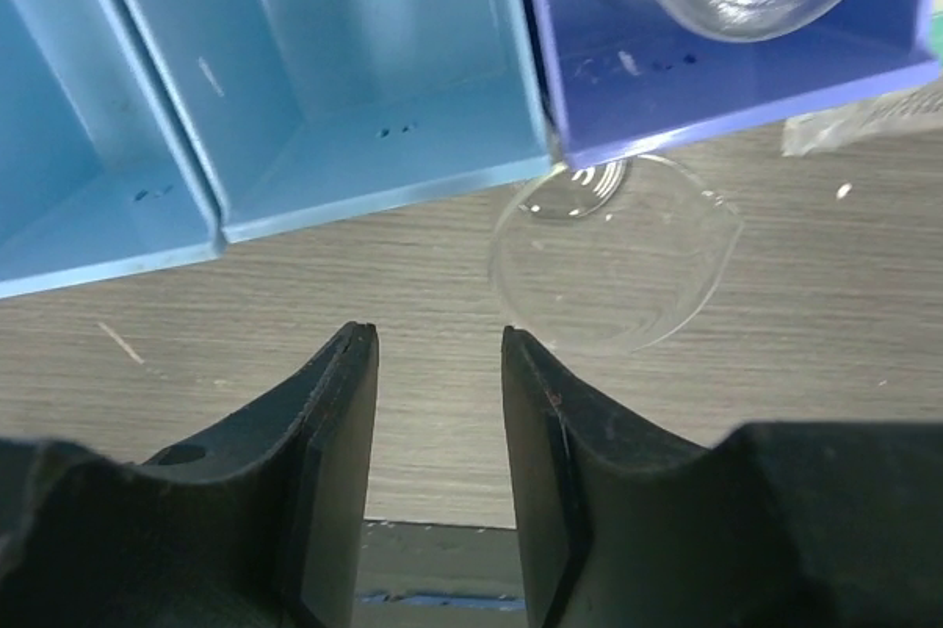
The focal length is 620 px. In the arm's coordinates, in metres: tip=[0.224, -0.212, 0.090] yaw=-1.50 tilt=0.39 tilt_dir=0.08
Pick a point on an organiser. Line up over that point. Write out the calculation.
Organiser: pixel (79, 187)
Where the gripper would land: (440, 216)
Offset right in the picture ≈ -0.115 m
Offset up in the picture ≈ 0.018 m
Picture right, in the arm's axes = (cos(yaw), sin(yaw)) = (cos(-1.50), sin(-1.50)) = (0.071, -0.997)
Picture up, in the arm's axes = (-sin(yaw), cos(yaw)) = (0.997, 0.071)
Move = offset right × picture right + offset up × picture up = -0.115 × (0.071, -0.997) + 0.018 × (0.997, 0.071) = (0.010, 0.116) m
Goal = tip + move = (0.224, -0.212) + (0.010, 0.116) = (0.234, -0.096) m
Length of the move = √(0.010² + 0.116²) = 0.116 m
Lined up already (within 0.02 m)? 0.116 ≥ 0.02, so no
